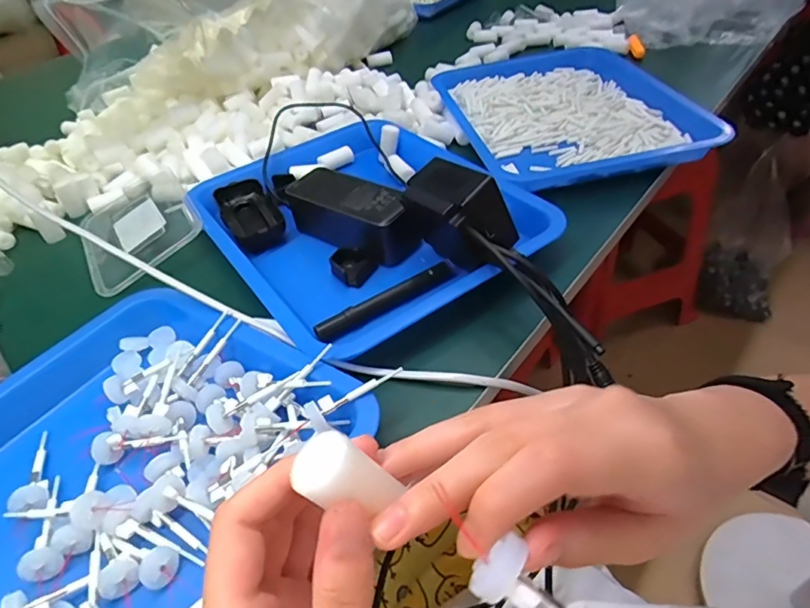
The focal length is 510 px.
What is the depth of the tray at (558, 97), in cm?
64.8
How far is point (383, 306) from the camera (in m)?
0.417
